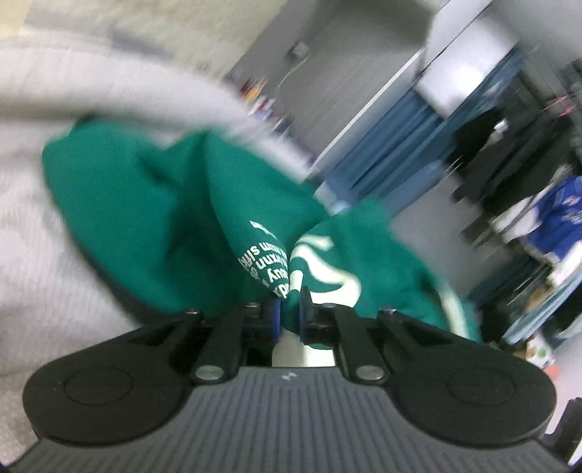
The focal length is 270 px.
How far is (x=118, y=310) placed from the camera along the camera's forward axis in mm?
175

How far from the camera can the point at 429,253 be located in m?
2.16

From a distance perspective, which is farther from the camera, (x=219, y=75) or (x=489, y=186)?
(x=489, y=186)

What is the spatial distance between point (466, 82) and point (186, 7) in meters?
2.03

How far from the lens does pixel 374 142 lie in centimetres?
202.0

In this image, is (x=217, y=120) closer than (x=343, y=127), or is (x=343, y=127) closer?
(x=217, y=120)

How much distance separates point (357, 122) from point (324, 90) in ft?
0.80

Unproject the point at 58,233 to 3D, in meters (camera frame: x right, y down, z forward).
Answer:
(-0.191, 0.002, 0.162)

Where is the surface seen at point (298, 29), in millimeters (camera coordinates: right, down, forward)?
(31, -938, 1023)

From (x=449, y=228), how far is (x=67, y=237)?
240.4 cm

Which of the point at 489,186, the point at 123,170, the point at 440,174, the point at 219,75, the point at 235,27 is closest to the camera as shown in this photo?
the point at 123,170

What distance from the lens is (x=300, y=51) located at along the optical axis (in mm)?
1170

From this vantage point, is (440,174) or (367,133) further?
(367,133)

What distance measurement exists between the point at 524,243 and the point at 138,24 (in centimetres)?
211.0

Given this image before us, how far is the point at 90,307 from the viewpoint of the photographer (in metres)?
0.15

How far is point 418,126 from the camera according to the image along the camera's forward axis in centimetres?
186.0

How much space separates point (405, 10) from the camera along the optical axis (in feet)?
2.62

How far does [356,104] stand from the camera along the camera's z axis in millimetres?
1234

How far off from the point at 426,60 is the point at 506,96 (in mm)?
824

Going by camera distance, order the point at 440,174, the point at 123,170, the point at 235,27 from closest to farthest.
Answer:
the point at 123,170 → the point at 235,27 → the point at 440,174

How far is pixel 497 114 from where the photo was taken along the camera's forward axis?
1.31 metres

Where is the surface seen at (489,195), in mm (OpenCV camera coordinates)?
(983, -170, 1091)

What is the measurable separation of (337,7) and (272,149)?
1.06 metres
